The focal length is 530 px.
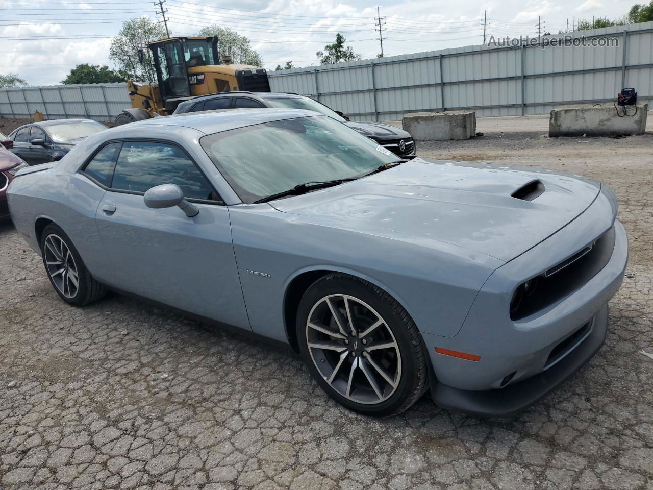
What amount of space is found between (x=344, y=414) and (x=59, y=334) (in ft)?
8.68

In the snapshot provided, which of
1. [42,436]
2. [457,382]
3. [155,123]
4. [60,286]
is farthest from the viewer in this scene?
[60,286]

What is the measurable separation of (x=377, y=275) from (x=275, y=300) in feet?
2.38

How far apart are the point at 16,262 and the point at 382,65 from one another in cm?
1839

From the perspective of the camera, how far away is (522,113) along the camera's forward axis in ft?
63.6

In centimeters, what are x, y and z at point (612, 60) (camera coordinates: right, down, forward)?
(930, -597, 1714)

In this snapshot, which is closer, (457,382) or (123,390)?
(457,382)

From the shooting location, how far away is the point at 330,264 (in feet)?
8.39

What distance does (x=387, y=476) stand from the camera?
2320 mm

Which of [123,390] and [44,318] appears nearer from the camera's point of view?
[123,390]

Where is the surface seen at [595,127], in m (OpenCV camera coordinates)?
(6.00, -2.63, 11.80)

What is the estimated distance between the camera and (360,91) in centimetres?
2292

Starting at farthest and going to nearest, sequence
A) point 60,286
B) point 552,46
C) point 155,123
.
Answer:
1. point 552,46
2. point 60,286
3. point 155,123

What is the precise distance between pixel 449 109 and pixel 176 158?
1913cm

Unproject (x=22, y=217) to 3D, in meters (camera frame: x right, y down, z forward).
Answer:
(-2.79, -0.25, 4.85)

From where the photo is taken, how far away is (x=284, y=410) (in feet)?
9.50

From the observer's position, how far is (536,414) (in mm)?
2635

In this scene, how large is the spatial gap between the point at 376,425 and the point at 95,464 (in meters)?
1.42

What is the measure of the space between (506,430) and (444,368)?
0.54 meters

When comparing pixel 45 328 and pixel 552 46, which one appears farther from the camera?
pixel 552 46

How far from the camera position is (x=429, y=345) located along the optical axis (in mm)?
2338

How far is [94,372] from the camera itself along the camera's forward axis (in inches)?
140

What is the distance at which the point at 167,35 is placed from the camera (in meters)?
78.1
